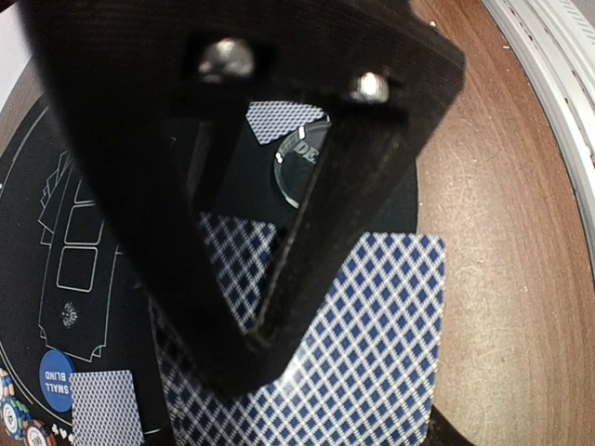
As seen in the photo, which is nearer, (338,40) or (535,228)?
(338,40)

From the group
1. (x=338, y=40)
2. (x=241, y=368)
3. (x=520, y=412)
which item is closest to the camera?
(x=338, y=40)

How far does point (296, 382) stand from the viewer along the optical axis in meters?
0.064

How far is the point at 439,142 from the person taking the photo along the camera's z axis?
182mm

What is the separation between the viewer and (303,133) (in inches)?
7.41

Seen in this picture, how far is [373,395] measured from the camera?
2.45 inches

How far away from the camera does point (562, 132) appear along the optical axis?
0.560 feet

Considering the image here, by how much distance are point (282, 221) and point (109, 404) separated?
0.169 meters

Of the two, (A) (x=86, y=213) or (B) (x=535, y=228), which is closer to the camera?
(B) (x=535, y=228)

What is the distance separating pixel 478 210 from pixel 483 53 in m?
0.147

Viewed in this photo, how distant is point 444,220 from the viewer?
6.58 inches

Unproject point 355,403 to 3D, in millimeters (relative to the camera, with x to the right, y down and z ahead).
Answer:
(11, 38, 62)

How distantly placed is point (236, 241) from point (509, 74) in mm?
252

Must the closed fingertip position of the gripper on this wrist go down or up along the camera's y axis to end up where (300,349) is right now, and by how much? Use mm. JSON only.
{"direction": "up", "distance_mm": 27}

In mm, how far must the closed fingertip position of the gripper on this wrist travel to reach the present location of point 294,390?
35

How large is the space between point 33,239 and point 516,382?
0.385 metres

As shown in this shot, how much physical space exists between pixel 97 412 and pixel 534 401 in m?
0.274

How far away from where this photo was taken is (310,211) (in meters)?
0.054

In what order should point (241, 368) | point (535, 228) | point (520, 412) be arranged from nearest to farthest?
point (241, 368) < point (520, 412) < point (535, 228)

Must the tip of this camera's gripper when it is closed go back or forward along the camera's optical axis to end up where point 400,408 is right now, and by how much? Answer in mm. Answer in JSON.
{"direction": "back", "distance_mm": 32}

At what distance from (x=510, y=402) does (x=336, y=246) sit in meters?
0.160

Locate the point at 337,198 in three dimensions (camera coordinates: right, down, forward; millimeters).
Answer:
(5, -6, 52)

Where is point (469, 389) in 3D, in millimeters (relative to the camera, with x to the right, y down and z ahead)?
(87, 84, 137)

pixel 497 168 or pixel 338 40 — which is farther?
pixel 497 168

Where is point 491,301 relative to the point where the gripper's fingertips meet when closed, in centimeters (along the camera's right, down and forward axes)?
(10.1, -1.5, 5.6)

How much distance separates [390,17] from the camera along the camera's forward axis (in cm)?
3.4

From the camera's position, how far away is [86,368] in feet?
0.555
